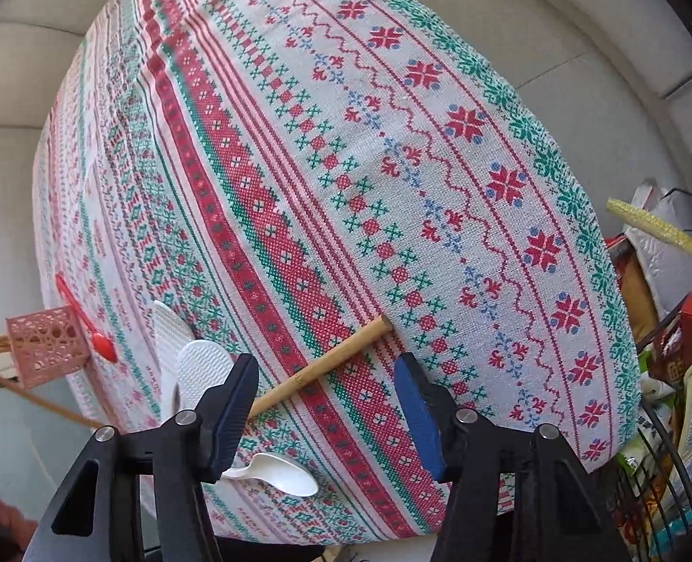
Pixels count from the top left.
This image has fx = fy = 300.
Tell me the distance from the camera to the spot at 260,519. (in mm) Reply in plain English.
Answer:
About 179 millimetres.
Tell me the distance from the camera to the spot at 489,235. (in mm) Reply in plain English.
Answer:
About 105 millimetres.
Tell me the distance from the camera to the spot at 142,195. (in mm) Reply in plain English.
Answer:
About 168 millimetres.
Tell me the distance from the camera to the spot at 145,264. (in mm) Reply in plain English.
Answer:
About 173 millimetres.
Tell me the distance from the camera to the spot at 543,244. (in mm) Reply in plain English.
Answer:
About 97 millimetres.
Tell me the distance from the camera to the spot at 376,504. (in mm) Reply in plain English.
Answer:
About 139 millimetres.
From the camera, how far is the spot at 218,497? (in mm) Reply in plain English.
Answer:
The spot at 218,497 sits about 192 millimetres away.
